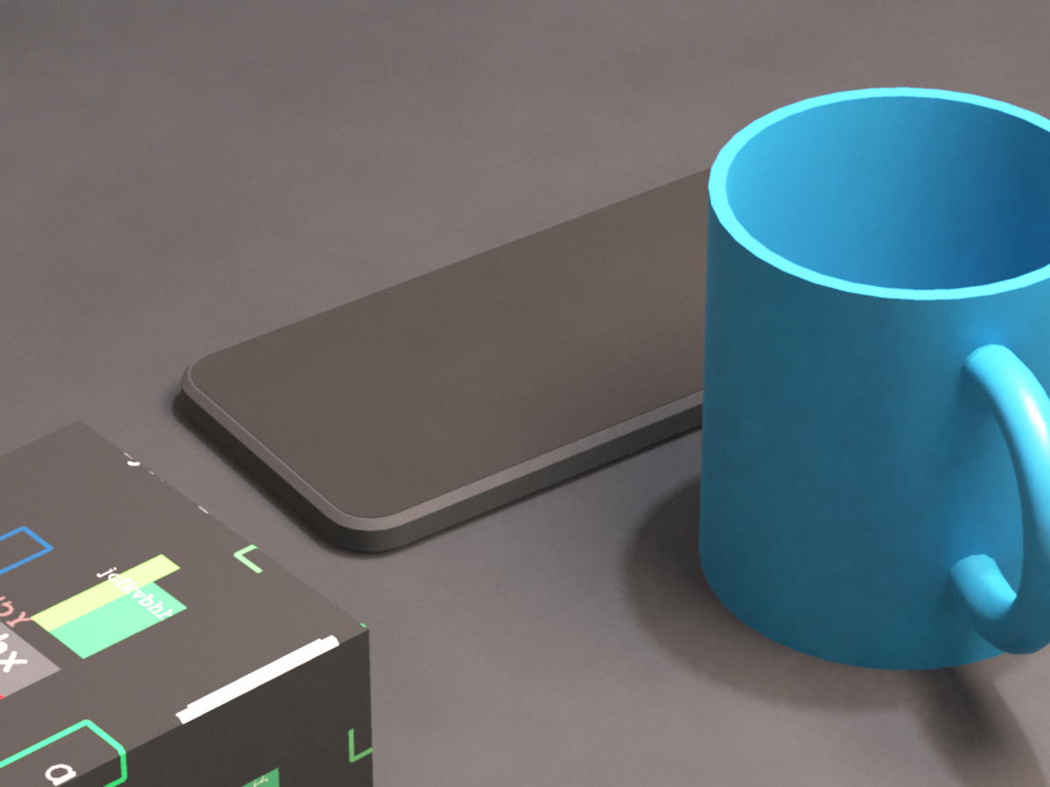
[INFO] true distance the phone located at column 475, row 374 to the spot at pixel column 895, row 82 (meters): 0.16
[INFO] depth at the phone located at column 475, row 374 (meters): 0.88
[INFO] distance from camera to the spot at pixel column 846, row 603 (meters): 0.81
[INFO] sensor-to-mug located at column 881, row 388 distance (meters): 0.78
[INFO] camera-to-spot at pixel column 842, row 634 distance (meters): 0.81
